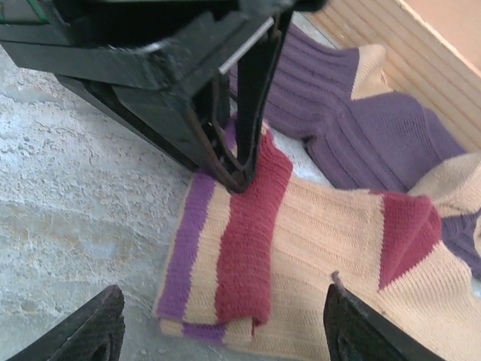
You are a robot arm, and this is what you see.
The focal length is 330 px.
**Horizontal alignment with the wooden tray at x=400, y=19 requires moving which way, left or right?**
Right.

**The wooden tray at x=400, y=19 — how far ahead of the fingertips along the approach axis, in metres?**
0.163 m.

